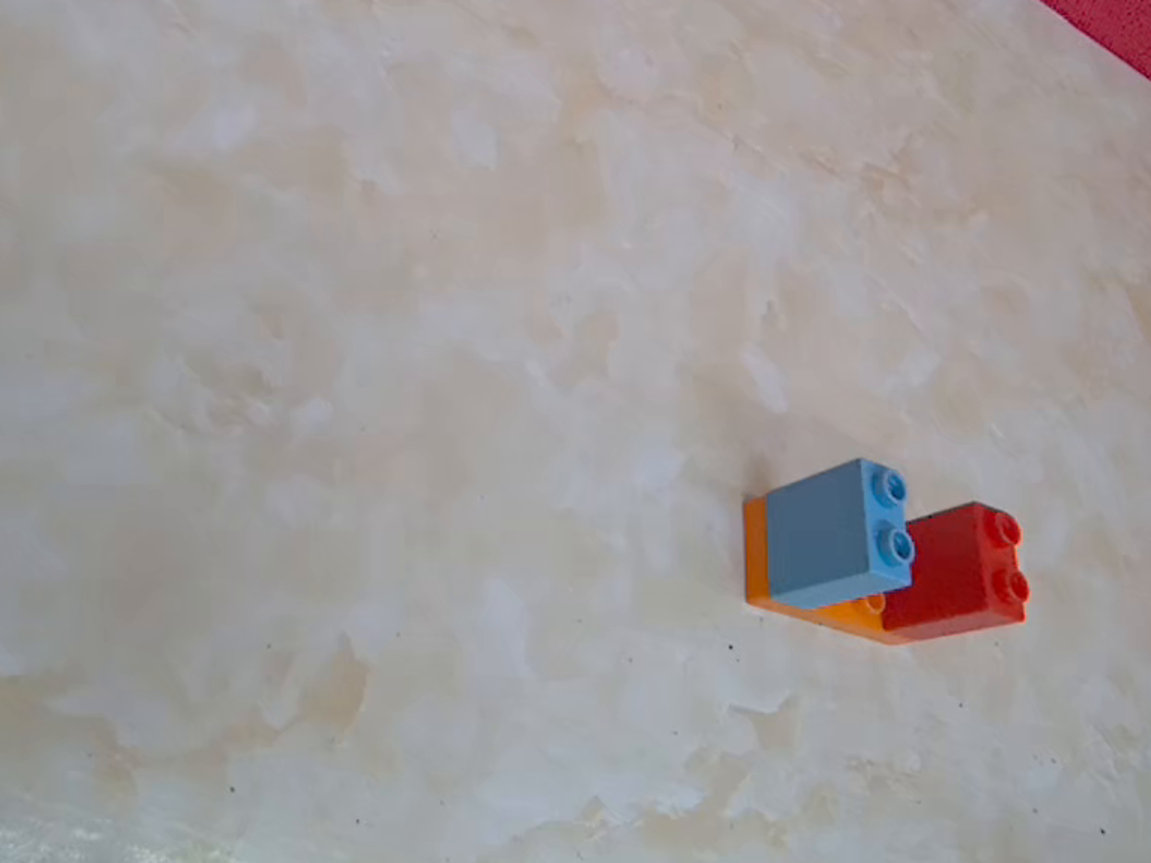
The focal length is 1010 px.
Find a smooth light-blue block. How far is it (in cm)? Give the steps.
Location: (837, 546)
Endpoints: (767, 550), (903, 518)
Size in pixels = sqrt((903 - 767)**2 + (550 - 518)**2) = 140 px
Real size ~ 3.8 cm
Distance from the camera = focal length * real size / size in pixels = 1010 * 3.8 / 140 = 27.4 cm
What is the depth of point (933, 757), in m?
0.327
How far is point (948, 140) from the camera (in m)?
0.464
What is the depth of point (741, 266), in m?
0.367
